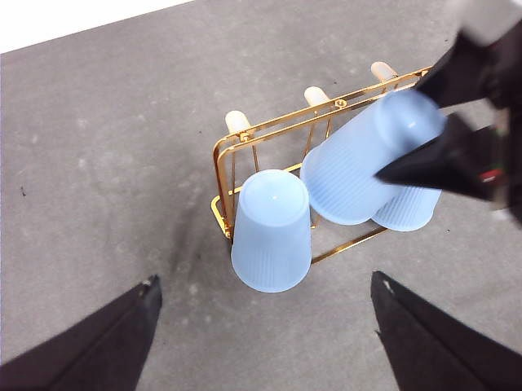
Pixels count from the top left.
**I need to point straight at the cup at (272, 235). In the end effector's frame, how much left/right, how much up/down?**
Shift 0.3 cm to the right and 5.8 cm down.

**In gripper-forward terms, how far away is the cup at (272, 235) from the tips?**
The cup at (272, 235): 15.1 cm.

